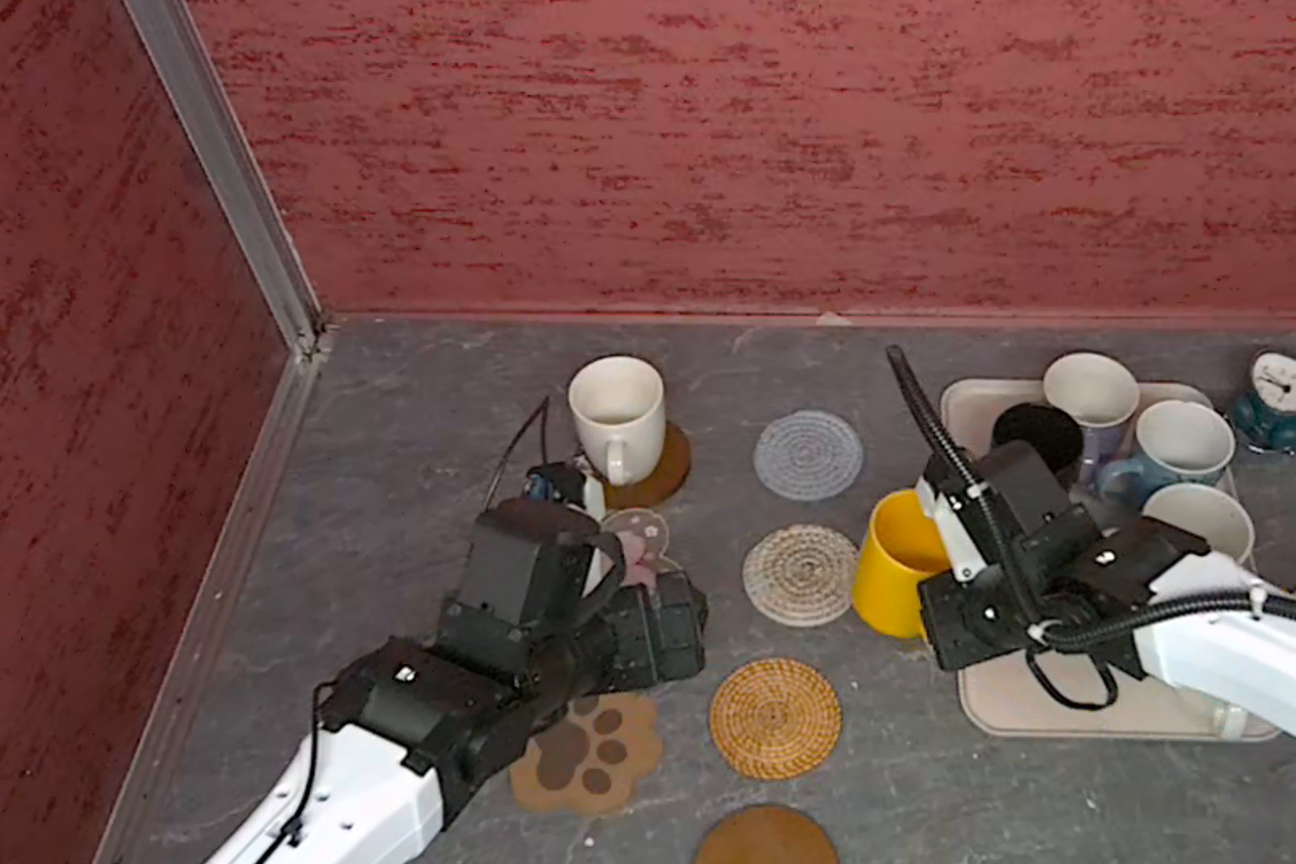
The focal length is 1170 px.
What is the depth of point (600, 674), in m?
0.710
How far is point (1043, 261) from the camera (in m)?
1.203
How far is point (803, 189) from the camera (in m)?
1.139
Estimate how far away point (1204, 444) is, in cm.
103.2
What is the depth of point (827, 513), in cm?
109.6
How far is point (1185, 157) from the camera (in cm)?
110.1
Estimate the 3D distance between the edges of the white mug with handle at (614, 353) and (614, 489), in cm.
12.9
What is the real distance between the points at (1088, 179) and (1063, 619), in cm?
60.3
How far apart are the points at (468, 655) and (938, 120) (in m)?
0.679
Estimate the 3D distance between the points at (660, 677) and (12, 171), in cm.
58.7
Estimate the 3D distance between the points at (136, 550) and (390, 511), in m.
0.208
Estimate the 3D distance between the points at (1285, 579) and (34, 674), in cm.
100.7
